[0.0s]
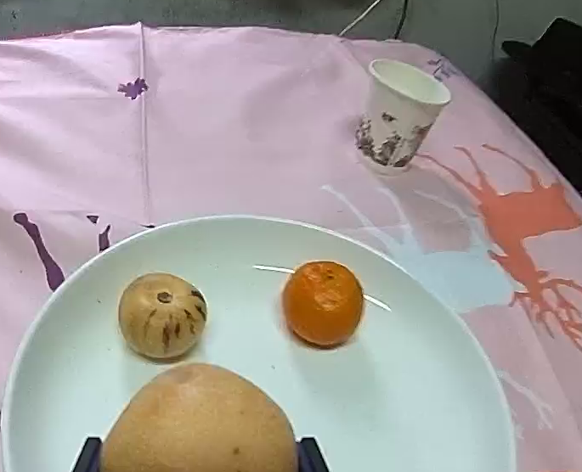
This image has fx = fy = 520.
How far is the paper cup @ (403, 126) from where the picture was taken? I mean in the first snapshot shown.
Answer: 16 inches
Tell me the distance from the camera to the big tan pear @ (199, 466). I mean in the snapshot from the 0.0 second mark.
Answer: 3 inches
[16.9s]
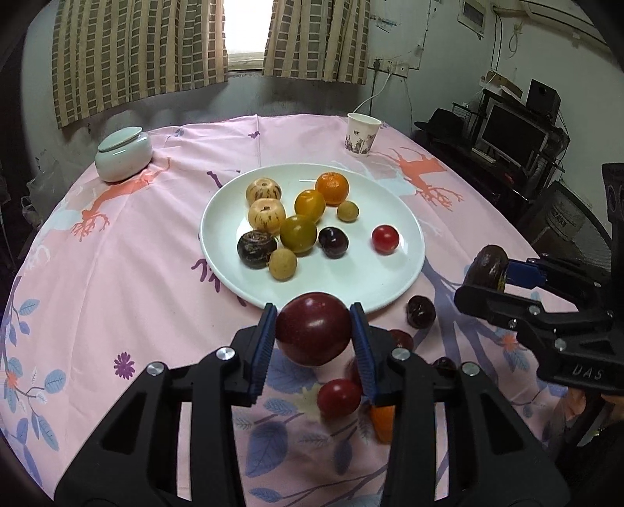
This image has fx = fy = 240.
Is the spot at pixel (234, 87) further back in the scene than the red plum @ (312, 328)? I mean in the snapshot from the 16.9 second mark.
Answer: yes
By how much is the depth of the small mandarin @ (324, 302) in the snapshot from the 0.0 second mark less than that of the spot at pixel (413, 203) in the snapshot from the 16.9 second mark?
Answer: 3 inches
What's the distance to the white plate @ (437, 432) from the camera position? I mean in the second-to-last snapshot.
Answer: 11 inches
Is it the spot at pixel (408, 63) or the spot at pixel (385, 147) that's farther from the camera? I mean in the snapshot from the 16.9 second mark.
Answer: the spot at pixel (408, 63)
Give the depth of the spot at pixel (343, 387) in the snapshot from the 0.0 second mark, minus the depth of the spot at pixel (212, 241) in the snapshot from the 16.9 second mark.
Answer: 2 inches
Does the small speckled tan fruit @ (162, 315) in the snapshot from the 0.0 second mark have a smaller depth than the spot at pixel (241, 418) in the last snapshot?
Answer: no
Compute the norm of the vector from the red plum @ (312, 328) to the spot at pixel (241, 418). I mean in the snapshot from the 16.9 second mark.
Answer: 4 inches
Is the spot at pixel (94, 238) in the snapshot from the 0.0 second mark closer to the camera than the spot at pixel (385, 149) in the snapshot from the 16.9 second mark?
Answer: yes
